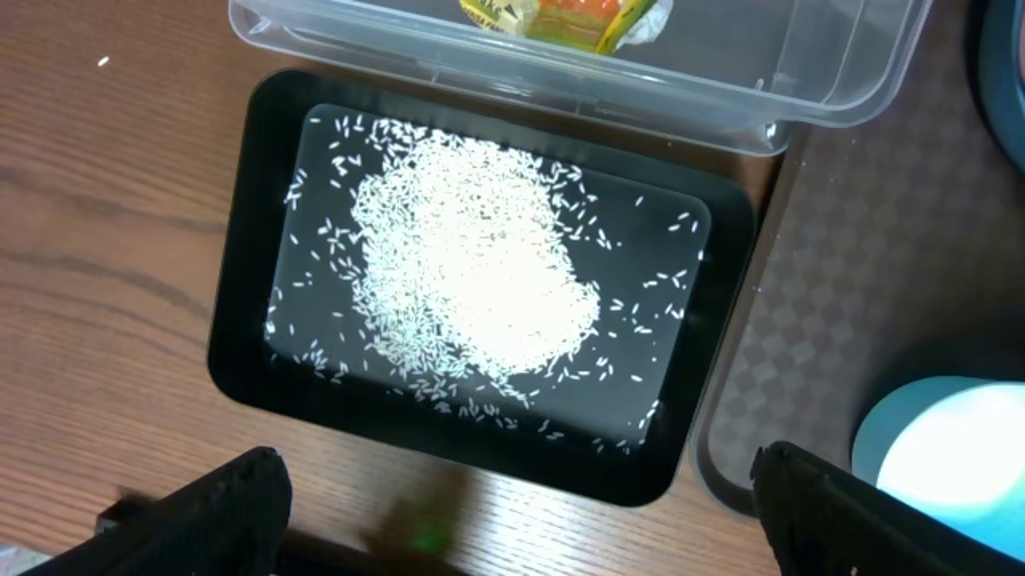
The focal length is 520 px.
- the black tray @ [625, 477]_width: 19.9 cm
